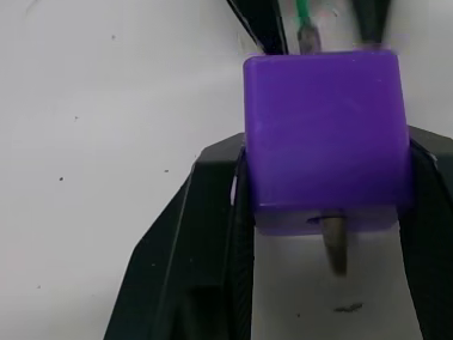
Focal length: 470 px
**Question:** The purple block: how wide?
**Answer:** 2.8 centimetres

